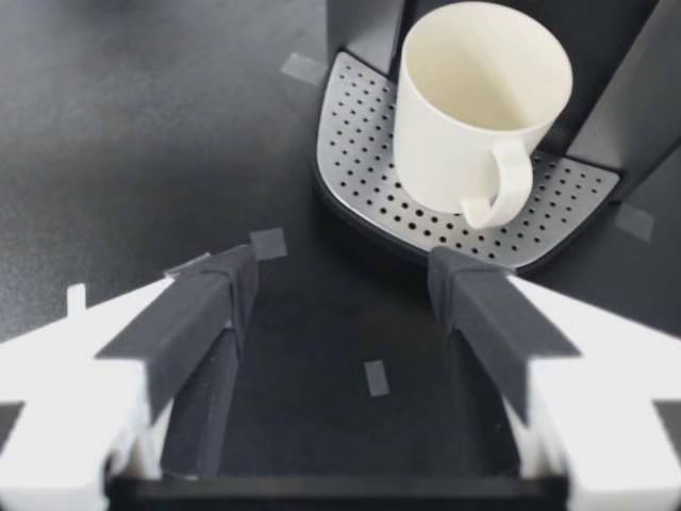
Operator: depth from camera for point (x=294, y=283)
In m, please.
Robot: 0.386m
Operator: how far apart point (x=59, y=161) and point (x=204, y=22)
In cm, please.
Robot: 14.2cm
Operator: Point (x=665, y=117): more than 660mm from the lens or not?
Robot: No
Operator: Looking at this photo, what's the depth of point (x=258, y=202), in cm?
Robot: 40.7cm
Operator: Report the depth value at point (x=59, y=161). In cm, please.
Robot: 41.0cm
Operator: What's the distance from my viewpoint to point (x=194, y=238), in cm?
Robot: 39.4cm
